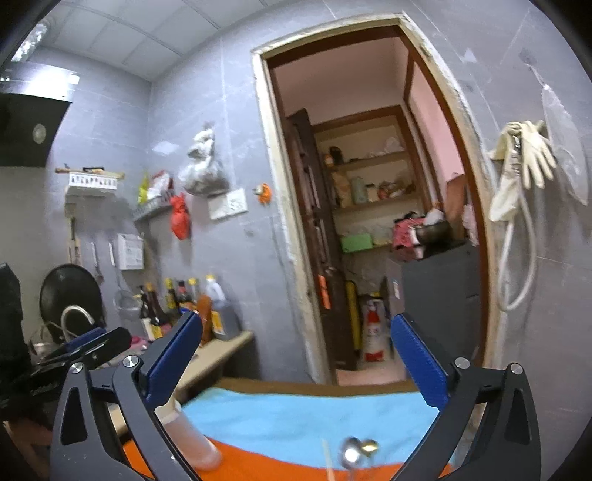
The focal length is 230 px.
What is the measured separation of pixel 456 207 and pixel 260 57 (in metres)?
1.305

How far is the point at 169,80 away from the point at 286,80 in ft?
3.303

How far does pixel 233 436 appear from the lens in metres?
0.287

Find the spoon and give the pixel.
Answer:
[350, 453]

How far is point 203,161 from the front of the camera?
797 mm

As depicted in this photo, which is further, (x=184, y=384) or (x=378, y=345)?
(x=378, y=345)

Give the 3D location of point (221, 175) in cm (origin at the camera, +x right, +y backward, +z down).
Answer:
(-27.8, -81.6, -27.8)

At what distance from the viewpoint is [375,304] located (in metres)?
1.634

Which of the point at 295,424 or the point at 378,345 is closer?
the point at 295,424

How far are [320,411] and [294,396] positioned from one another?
6.9 cm

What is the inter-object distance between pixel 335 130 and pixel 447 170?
44.44 inches

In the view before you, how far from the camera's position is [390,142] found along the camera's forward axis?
1750mm

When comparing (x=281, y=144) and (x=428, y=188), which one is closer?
(x=281, y=144)

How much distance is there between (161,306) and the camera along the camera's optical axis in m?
0.880

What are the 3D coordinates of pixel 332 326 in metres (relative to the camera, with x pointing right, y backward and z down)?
(0.277, -1.570, 0.575)

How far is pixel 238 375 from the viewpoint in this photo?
0.906 meters

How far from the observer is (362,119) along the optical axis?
69.81 inches

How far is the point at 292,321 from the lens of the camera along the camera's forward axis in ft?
2.638
